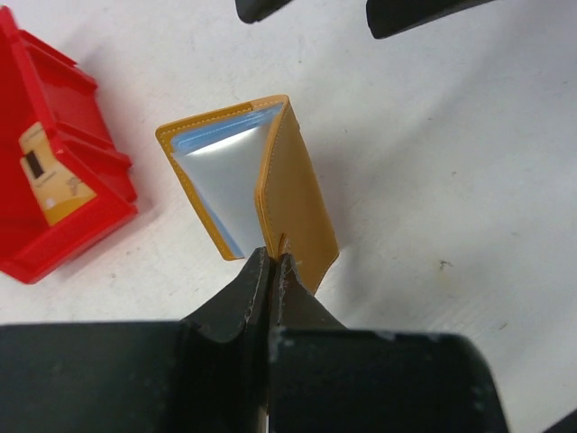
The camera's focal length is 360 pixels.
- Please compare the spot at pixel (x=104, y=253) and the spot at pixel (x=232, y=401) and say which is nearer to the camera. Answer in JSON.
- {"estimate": "spot at pixel (x=232, y=401)"}
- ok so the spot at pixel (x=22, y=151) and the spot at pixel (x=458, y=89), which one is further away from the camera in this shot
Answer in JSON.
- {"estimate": "spot at pixel (x=22, y=151)"}
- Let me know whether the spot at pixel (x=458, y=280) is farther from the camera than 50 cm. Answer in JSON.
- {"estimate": false}
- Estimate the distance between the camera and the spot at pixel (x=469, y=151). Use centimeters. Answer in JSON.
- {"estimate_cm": 23.4}
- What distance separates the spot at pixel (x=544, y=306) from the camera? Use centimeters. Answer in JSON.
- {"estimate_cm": 21.2}
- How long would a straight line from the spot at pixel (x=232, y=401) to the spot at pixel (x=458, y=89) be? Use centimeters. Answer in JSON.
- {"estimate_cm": 25.2}
